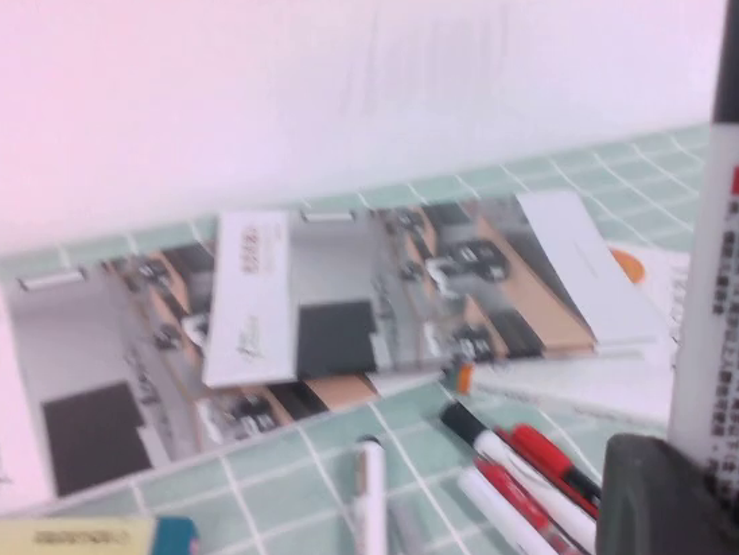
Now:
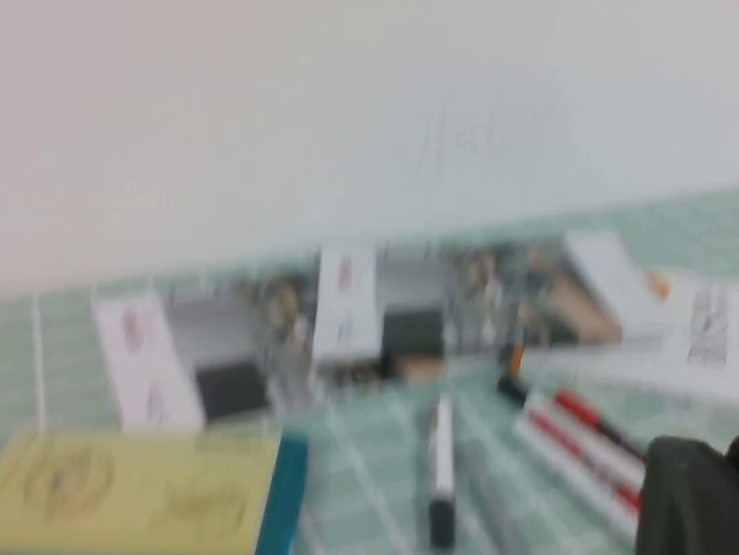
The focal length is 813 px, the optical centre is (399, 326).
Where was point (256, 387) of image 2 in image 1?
[128, 423]
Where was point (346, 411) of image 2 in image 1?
[248, 457]
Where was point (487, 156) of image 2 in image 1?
[427, 91]
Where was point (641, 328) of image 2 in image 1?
[615, 331]
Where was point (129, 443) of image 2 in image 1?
out of view
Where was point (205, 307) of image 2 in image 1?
[64, 299]
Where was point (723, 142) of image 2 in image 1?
[701, 70]
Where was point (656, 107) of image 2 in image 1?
[629, 28]
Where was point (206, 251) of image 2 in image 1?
[69, 214]
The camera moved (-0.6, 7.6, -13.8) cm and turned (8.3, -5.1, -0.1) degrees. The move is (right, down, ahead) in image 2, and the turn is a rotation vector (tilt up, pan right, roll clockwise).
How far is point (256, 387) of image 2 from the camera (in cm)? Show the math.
Same point in image 1: (128, 423)
Lens distortion: small
With the camera's turn undone = (128, 423) rotated by (-8.3, 5.1, 0.1) degrees = (200, 541)
Parallax in y = 541 − 387 = 154 px
Pixels from centre = 541 − 326 = 215 px
Depth = (focal length × move down − pixels from centre × move ahead) / parallax = (813 × 7.6 − 215 × (-13.8)) / 154 = (6178.8 − (-2967)) / 154 = 9145.8 / 154 = 59.4 cm
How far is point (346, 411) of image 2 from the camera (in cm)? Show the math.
Same point in image 1: (248, 457)
Lens distortion: small
With the camera's turn undone = (248, 457) rotated by (-8.3, 5.1, 0.1) degrees = (318, 579)
Parallax in y = 579 − 411 = 168 px
Pixels from centre = 579 − 326 = 253 px
Depth = (focal length × move down − pixels from centre × move ahead) / parallax = (813 × 7.6 − 253 × (-13.8)) / 168 = (6178.8 − (-3491.4)) / 168 = 9670.2 / 168 = 57.6 cm
